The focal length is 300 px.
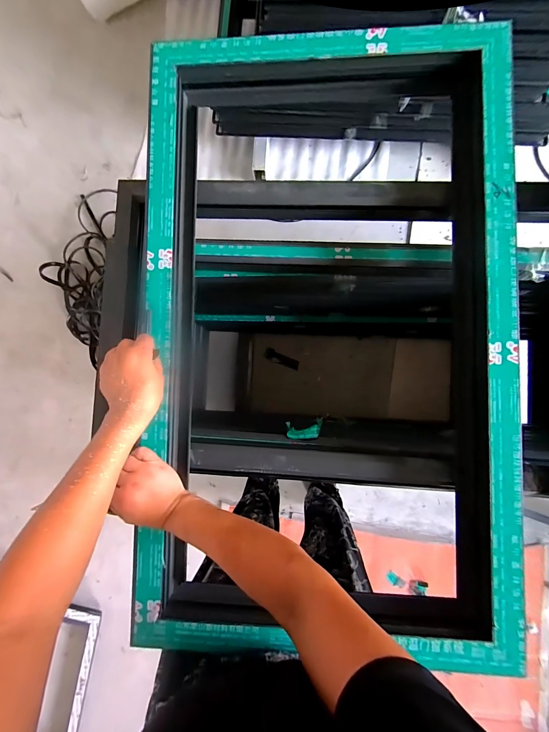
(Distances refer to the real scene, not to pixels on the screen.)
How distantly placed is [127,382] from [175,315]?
0.180 m

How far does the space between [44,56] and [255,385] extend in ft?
5.904

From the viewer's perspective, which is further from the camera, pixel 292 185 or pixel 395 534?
pixel 395 534

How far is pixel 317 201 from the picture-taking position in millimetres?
548

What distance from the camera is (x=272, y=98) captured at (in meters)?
0.576

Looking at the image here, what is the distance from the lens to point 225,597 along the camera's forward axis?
1.670 feet

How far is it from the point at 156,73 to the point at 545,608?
2.030 meters

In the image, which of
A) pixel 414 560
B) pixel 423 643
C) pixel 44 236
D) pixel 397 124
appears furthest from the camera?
pixel 44 236

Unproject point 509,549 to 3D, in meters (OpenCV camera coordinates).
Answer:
(0.335, 0.261, 0.431)

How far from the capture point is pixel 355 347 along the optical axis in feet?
4.345

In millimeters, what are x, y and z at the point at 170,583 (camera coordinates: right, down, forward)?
(-178, 373, 519)

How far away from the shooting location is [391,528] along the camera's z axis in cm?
126.7

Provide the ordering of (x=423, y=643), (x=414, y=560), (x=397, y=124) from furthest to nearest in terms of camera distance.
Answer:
(x=414, y=560) > (x=397, y=124) > (x=423, y=643)

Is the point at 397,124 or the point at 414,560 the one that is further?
the point at 414,560

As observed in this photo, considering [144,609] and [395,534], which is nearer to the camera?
[144,609]

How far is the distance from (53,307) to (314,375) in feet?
4.153

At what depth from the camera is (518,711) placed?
1.184m

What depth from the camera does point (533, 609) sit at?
4.007 ft

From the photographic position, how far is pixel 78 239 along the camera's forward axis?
1354 millimetres

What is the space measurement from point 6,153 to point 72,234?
1.725 ft

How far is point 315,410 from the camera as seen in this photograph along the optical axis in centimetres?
137.9

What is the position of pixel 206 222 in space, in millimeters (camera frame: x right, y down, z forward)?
(-313, -662, 1399)

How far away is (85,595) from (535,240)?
2.489m
